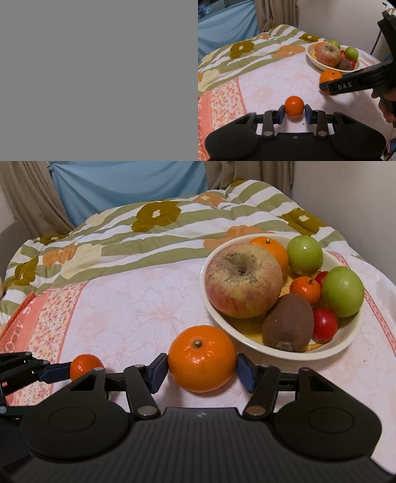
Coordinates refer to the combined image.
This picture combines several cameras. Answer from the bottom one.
How wide should I open the fingers to get around the larger orange located at (202, 358)? -> Approximately 5 centimeters.
how far away is the cream bowl located at (280, 352) from the camera in this shot -> That's 14 centimeters.
Depth comparison between the larger orange located at (202, 358) and the flowered quilt located at (148, 225): which is farther? -> The more distant is the flowered quilt.
